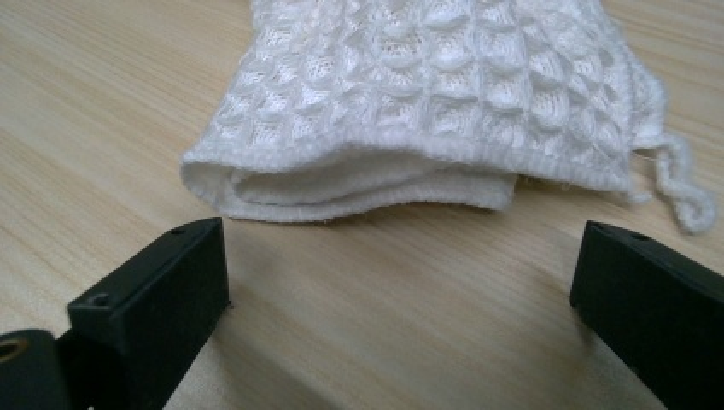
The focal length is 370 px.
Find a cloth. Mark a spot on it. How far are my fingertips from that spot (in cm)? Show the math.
Where the fingertips would meet: pixel (390, 226), depth ≈ 11.2 cm
Cloth: pixel (427, 110), depth ≈ 8.0 cm
Ahead = object depth − fingertip depth = 8.0 − 11.2 = -3.2 cm
Right of the fingertips ≈ 0.5 cm
Down from the fingertips ≈ -2.7 cm
Distance = √(ahead² + right² + down²) = √((-3.2)² + 0.5² + (-2.7)²) = 4.2 cm
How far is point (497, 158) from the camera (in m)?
0.084
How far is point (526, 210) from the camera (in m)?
0.109
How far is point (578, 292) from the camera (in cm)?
9.2
